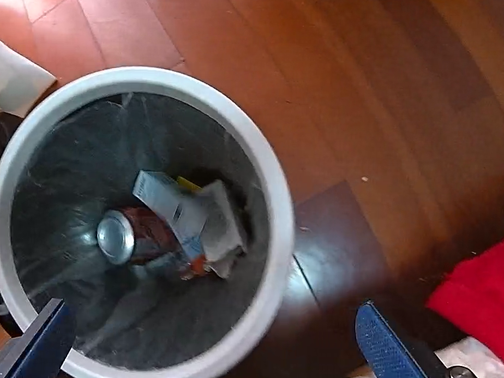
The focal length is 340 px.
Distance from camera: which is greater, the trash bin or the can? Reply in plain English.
The can is more distant.
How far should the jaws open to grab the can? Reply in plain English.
It measures about 0.068 m.
